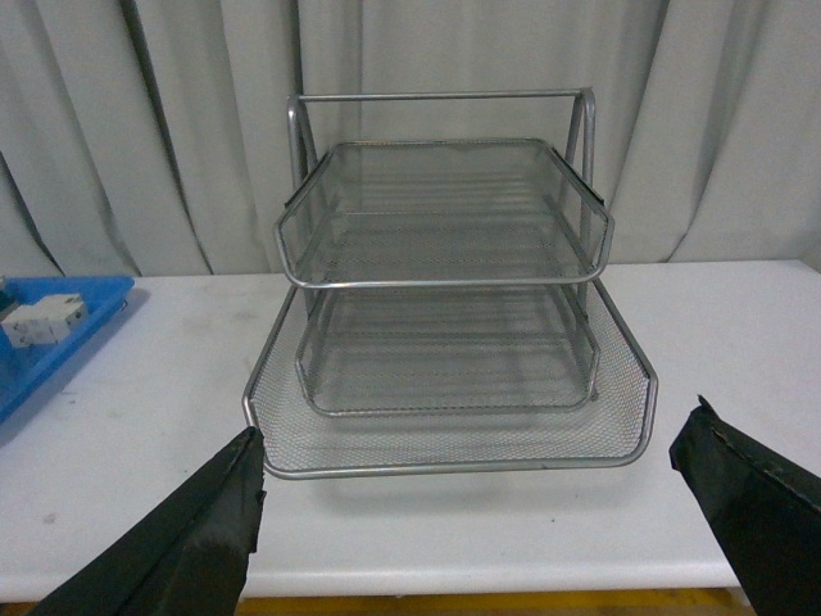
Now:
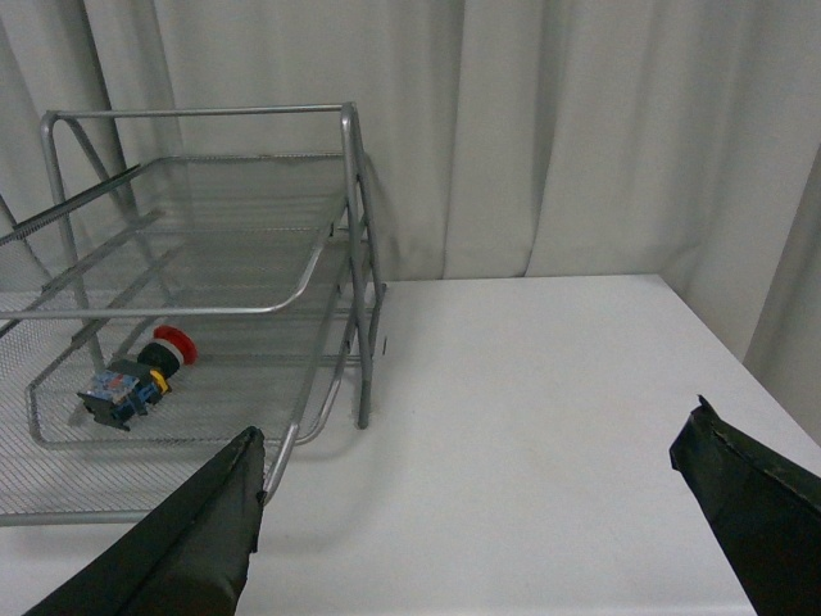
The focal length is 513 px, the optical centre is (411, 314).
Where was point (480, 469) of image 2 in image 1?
hidden
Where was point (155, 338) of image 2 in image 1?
moved
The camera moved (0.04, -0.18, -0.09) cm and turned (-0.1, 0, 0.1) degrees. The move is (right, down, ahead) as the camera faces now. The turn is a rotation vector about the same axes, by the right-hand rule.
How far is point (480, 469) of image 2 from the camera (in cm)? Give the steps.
Same point in image 1: hidden, so can't triangulate
Estimated depth ≈ 42.8 cm
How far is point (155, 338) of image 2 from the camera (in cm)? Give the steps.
Same point in image 1: it moved, so can't triangulate
Estimated depth ≈ 40.0 cm
